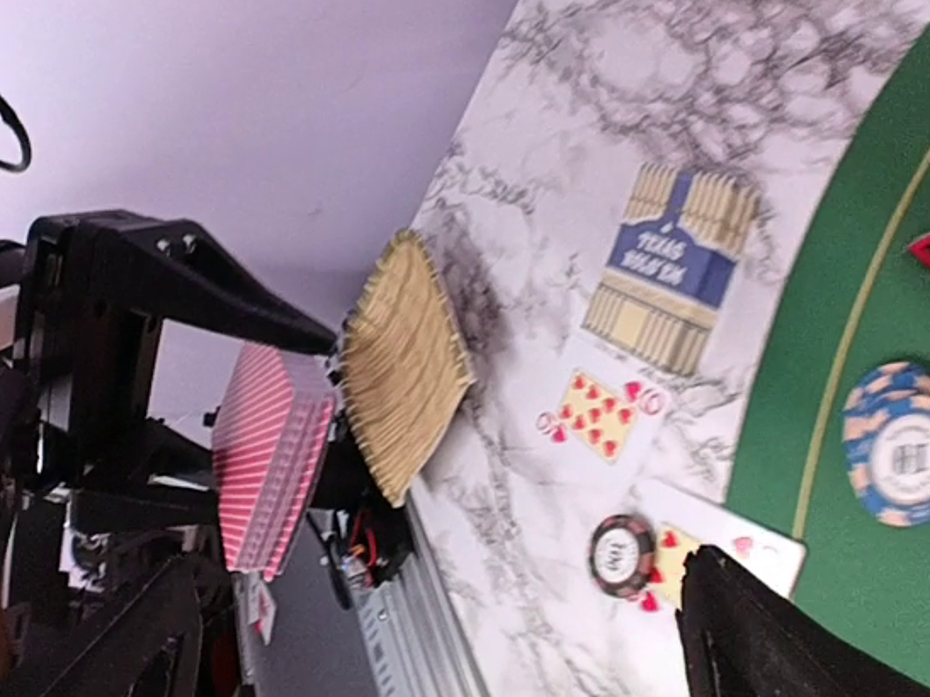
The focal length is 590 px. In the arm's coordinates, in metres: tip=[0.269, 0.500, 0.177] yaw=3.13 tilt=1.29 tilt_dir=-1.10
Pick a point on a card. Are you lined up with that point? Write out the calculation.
Card: pixel (686, 521)
Where the gripper would land if lowered vertically: (822, 560)
Gap right in the picture ~ -0.061 m
Gap up in the picture ~ 0.032 m
Picture right, in the arm's axes = (cos(yaw), sin(yaw)) = (cos(3.13), sin(3.13)) = (-1.000, 0.012)
Picture up, in the arm's axes = (-sin(yaw), cos(yaw)) = (-0.012, -1.000)
Move = gap right * picture right + gap up * picture up = -0.061 * (-1.000, 0.012) + 0.032 * (-0.012, -1.000) = (0.061, -0.033) m
Target = tip + move = (0.269, 0.500) + (0.061, -0.033) = (0.330, 0.467) m
Distance to move = sqrt(0.061**2 + (-0.033)**2) = 0.069 m
Lined up (within 0.02 m)? 0.069 >= 0.02, so no
